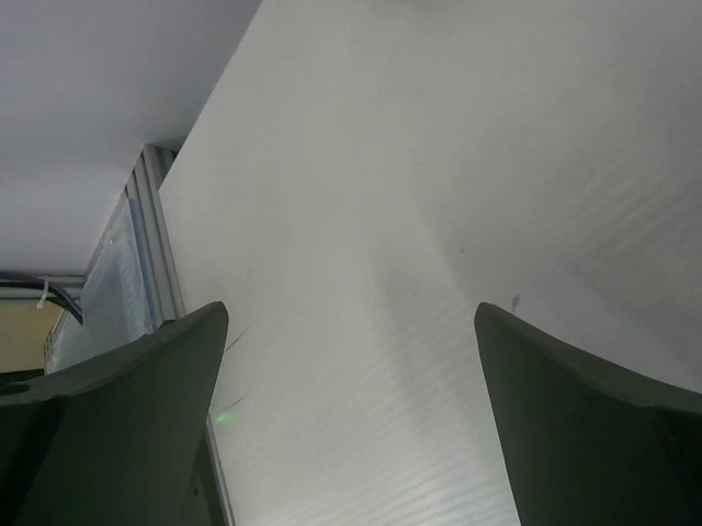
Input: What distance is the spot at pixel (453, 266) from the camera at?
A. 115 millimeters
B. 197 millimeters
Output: B
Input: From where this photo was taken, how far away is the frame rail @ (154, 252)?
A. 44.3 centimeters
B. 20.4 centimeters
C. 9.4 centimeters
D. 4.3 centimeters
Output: A
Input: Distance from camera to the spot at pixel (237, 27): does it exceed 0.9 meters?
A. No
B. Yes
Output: A
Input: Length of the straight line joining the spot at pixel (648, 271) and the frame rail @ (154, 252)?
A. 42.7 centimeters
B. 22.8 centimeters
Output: A
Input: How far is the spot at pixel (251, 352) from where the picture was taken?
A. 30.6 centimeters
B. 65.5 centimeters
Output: A
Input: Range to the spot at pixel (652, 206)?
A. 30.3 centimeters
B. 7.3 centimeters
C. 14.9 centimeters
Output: C
